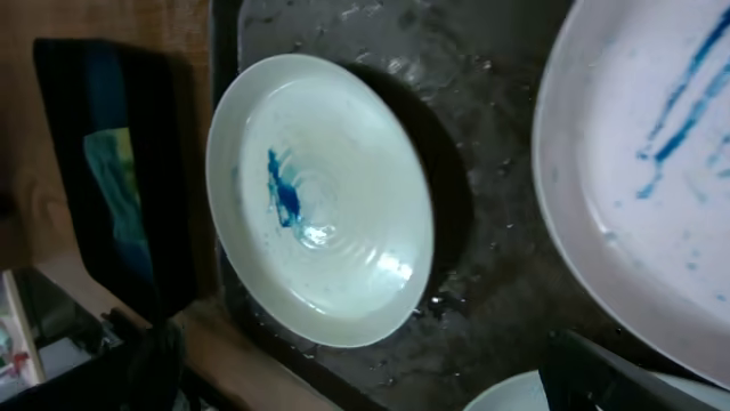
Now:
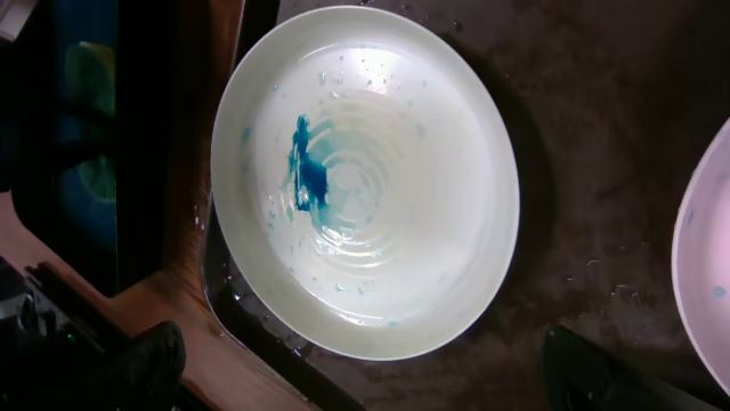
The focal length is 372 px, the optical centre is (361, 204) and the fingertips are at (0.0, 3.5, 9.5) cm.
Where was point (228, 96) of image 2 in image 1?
[212, 143]
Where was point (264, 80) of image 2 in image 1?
[237, 126]
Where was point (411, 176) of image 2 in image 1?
[355, 182]
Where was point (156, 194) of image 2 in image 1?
[180, 234]
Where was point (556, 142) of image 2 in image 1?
[457, 131]
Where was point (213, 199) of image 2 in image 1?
[216, 229]
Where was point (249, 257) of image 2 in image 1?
[253, 274]
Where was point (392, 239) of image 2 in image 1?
[355, 238]
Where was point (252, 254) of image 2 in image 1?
[256, 271]
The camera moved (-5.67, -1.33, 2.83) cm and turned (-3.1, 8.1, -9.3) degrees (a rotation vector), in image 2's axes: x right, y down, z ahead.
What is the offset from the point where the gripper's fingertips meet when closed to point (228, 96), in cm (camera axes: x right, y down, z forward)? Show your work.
In image 1: (212, 143)
Lens distortion: small
Corrected for the turn = (212, 143) rotated by (3.1, -8.1, 9.3) degrees = (160, 87)
Disparity in x = 160 - 228 = -68 px
Pixels from centre = 160 - 361 = -201 px
Depth = (focal length * move right - pixels from centre * move ahead) / disparity = (372 * (-5.67) - (-201) * 2.83) / (-68) = (-2109.24 - (-568.83)) / (-68) = -1540.41 / (-68) = 22.7 cm
Right of the camera = (x - centre x) * depth / focal length = (228 - 361) * 22.7 / 372 = -8.1 cm
Down from the camera = (y - centre y) * depth / focal length = (96 - 204) * 22.7 / 372 = -6.6 cm
From the fingertips = (right, down, depth) - fingertips = (-8.1, -6.6, 22.7) - (0.0, 3.5, 9.5) = (-8.1, -10.1, 13.2) cm
Is that point where the fingertips would close? no
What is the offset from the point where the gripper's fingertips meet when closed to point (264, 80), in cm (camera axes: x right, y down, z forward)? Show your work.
In image 1: (237, 126)
Lens distortion: small
Corrected for the turn = (237, 126) rotated by (3.1, -8.1, 9.3) degrees = (191, 75)
Disparity in x = 191 - 264 = -73 px
Pixels from centre = 191 - 361 = -170 px
Depth = (focal length * move right - pixels from centre * move ahead) / disparity = (372 * (-5.67) - (-170) * 2.83) / (-73) = (-2109.24 - (-481.1)) / (-73) = -1628.14 / (-73) = 22.3 cm
Right of the camera = (x - centre x) * depth / focal length = (264 - 361) * 22.3 / 372 = -5.8 cm
Down from the camera = (y - centre y) * depth / focal length = (80 - 204) * 22.3 / 372 = -7.4 cm
From the fingertips = (right, down, depth) - fingertips = (-5.8, -7.4, 22.3) - (0.0, 3.5, 9.5) = (-5.8, -10.9, 12.8) cm
Is that point where the fingertips would close? no
